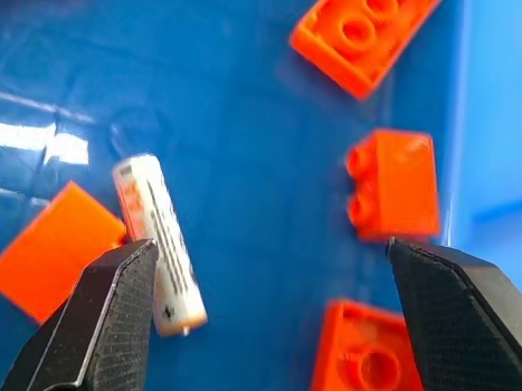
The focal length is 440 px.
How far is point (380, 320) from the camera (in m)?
0.12
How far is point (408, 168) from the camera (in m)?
0.13
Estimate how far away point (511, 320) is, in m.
0.07
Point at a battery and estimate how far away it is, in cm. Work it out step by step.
Position in the image: (150, 217)
Opposite edges: (134, 156), (185, 335)
Span in the image = √((185 - 134)² + (335 - 156)²) = 186 px
True span ≈ 5.2 cm
Depth = focal length × true span / span in the image = 440 × 5.2 / 186 = 12.3 cm
